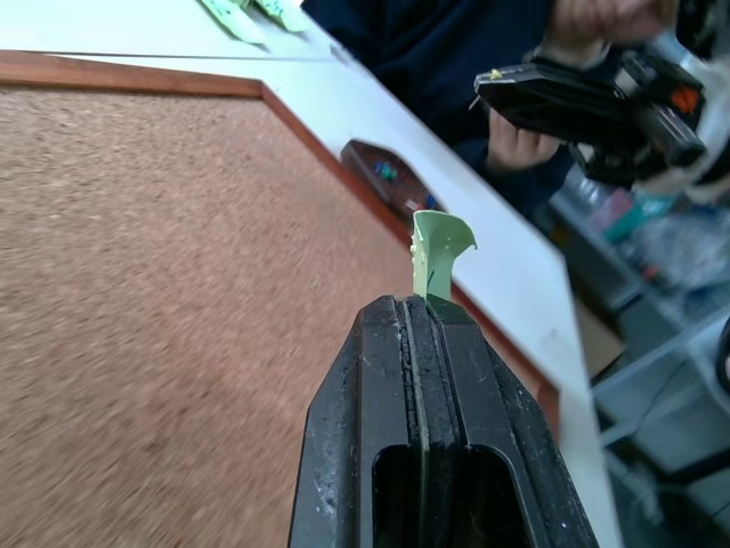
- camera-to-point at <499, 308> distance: 0.381 m.
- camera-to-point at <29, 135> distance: 0.156 m.
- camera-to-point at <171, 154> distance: 0.204 m.
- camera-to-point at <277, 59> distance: 0.416 m.
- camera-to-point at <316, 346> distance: 0.188 m.
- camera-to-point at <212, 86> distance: 0.268 m.
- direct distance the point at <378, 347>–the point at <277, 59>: 0.414 m.
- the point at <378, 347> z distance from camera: 0.072 m.
